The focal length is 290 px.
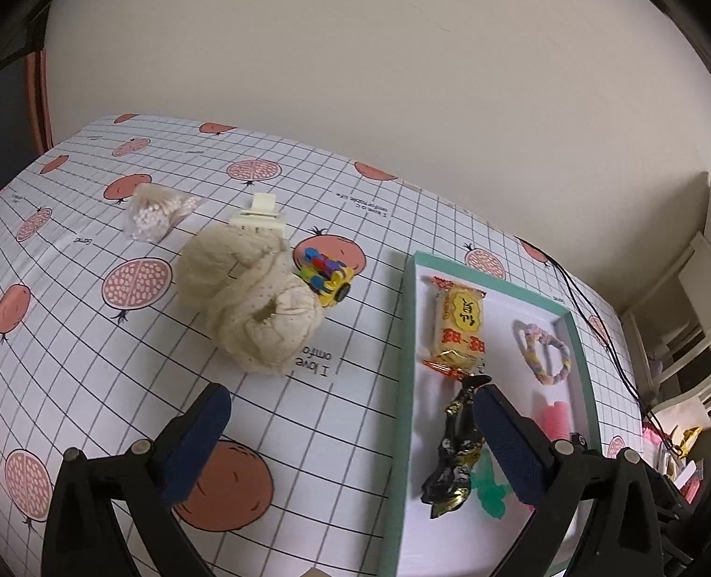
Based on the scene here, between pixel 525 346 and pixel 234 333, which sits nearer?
pixel 234 333

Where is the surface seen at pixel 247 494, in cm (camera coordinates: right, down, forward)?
(-6.6, 12.5, 13.2)

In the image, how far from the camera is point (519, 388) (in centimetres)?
23.1

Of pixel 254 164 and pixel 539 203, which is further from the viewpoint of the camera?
pixel 539 203

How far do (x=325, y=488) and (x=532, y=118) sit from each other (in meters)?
0.52

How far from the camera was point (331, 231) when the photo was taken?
0.978 ft

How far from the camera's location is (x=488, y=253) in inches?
14.18

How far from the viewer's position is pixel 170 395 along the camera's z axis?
0.15 meters

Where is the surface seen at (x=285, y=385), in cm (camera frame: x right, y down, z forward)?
(-4.9, 6.7, 18.6)

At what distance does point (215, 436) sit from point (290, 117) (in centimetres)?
47.5

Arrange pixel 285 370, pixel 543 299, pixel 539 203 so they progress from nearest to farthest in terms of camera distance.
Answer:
pixel 285 370
pixel 543 299
pixel 539 203

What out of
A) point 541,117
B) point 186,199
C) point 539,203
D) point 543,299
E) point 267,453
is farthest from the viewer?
point 539,203

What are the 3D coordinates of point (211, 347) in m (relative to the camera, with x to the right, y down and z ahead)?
(-0.105, 0.042, 0.186)

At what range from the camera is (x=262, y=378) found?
0.606 feet

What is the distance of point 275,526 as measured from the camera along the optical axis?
4.86 inches

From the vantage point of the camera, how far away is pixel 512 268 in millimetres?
357

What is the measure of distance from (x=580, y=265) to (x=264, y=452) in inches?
23.96

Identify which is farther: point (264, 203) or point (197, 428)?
point (264, 203)

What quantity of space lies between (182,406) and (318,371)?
0.10 meters

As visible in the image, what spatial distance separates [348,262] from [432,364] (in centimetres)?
12.5

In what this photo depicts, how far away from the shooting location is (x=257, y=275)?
0.18m

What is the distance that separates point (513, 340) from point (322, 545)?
0.26 metres

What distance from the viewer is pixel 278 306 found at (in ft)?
0.63
